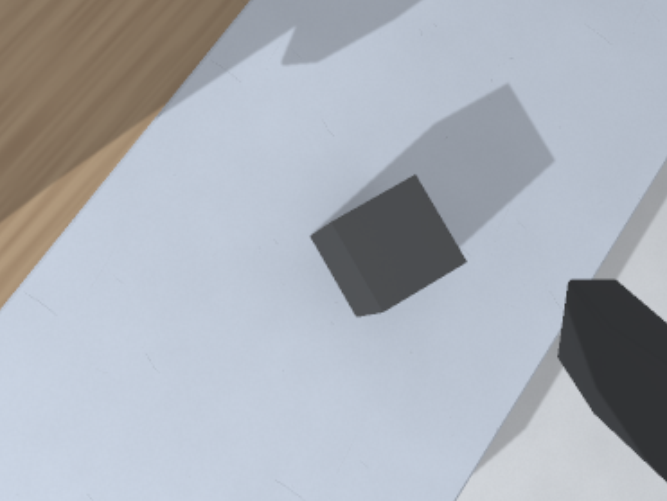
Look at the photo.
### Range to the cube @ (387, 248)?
I'd estimate 200 millimeters.

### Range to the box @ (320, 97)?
I'd estimate 225 millimeters.

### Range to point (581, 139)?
I'd estimate 241 millimeters.

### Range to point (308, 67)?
I'd estimate 226 millimeters.

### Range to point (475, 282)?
I'd estimate 229 millimeters.

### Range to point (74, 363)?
I'd estimate 204 millimeters.

